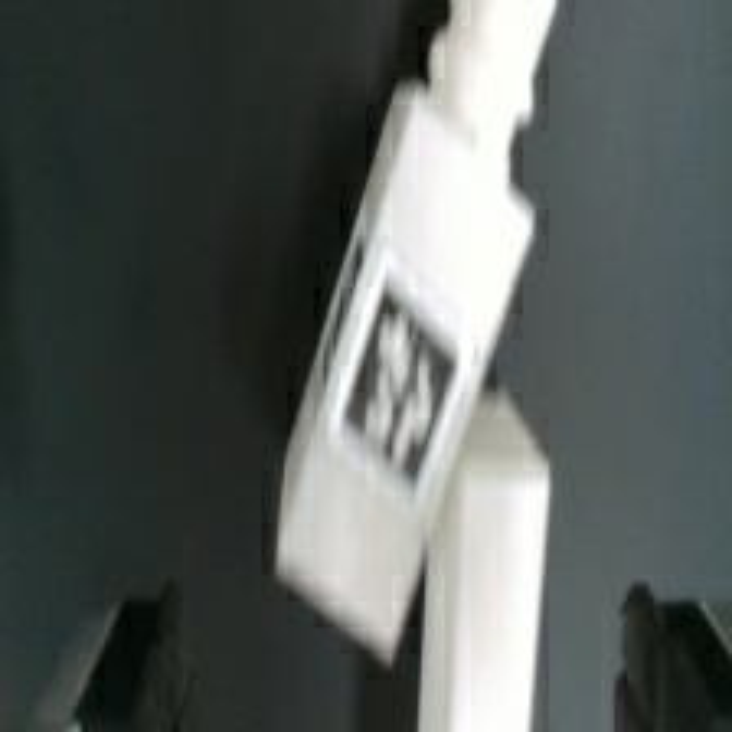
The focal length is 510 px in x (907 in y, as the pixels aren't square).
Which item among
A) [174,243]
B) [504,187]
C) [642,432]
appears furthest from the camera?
[642,432]

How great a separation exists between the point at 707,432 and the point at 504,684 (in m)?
0.083

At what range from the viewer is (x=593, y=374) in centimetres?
15.2

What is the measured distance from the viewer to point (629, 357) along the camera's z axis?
0.500 ft

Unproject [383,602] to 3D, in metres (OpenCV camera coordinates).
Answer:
(0.003, 0.032, 0.121)

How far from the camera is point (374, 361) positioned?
0.372 feet

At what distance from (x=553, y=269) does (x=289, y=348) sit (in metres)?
0.075

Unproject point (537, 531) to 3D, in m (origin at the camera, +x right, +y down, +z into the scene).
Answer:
(0.039, 0.023, 0.123)

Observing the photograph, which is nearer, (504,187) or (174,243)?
(504,187)

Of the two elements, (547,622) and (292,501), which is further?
(547,622)

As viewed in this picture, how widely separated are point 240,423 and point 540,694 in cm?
10.7

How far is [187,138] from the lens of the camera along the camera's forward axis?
13.1 centimetres

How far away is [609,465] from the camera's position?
0.157 meters

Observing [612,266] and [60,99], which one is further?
[612,266]

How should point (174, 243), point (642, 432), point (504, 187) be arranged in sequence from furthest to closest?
point (642, 432), point (174, 243), point (504, 187)

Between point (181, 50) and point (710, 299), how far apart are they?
15.2 cm

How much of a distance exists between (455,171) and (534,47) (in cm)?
2.5

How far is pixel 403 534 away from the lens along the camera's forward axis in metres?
0.120

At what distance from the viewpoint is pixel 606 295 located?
0.149m

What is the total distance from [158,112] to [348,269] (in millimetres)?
52

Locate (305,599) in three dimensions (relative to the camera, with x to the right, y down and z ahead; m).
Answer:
(-0.020, 0.040, 0.153)

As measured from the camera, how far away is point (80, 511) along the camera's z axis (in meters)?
0.142

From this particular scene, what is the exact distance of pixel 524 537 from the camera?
0.123 metres
